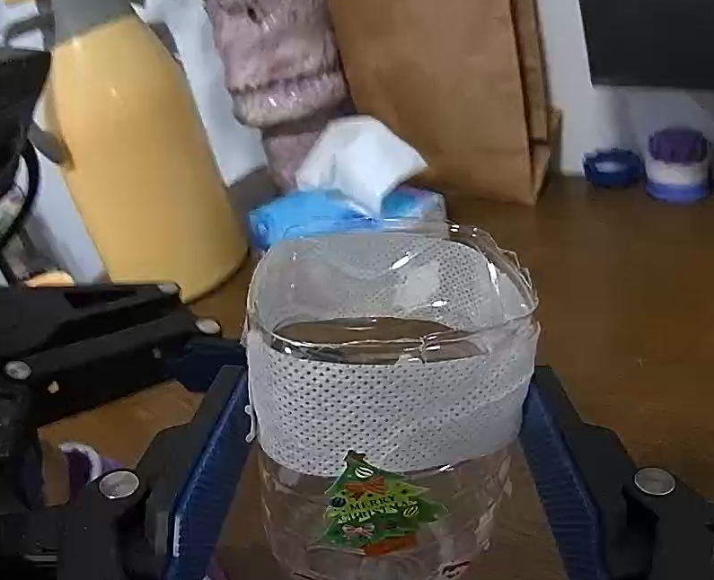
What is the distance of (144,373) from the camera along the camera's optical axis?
0.153 m

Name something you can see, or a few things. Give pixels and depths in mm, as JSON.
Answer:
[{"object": "flower vase", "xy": [278, 71], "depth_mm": 509}, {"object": "cup", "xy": [391, 412], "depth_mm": 93}, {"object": "yellow thermos", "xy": [135, 152], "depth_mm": 409}]

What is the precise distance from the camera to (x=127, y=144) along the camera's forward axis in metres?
0.404

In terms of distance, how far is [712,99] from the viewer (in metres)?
0.376

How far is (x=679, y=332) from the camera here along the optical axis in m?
0.291

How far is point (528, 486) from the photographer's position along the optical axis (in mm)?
245

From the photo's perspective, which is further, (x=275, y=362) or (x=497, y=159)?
(x=497, y=159)

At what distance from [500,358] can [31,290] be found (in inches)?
5.79

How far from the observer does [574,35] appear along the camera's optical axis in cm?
42.2

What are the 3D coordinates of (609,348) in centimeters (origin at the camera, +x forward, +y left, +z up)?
(30.2, -14.8, -3.8)

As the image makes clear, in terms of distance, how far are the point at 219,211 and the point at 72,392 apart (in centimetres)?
36.2

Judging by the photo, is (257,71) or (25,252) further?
(25,252)

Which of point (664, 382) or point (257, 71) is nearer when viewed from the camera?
point (664, 382)

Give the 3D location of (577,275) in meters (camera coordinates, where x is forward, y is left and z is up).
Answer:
(0.366, -0.154, 0.008)

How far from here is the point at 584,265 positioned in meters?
0.374

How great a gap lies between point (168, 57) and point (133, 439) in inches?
12.14

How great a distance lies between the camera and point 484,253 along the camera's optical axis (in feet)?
0.433

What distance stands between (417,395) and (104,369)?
96mm
